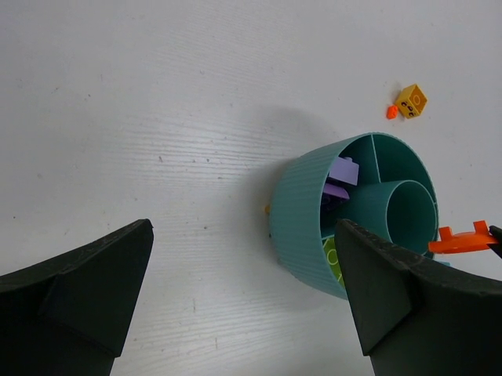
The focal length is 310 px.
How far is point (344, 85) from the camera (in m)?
0.38
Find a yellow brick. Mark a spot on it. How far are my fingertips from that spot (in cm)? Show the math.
Where the fingertips would meet: pixel (241, 225), depth ~ 14.9 cm
Yellow brick: pixel (411, 100), depth ~ 40.9 cm
Forward = object depth - fingertip depth = 40.9 - 14.9 = 26.0 cm
Right of the fingertips ~ 21.8 cm
Down from the fingertips ~ -14.0 cm
Total distance = sqrt(forward**2 + right**2 + down**2) = sqrt(26.0**2 + 21.8**2 + (-14.0)**2) = 36.7 cm
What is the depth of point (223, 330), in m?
0.28
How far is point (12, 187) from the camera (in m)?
0.22
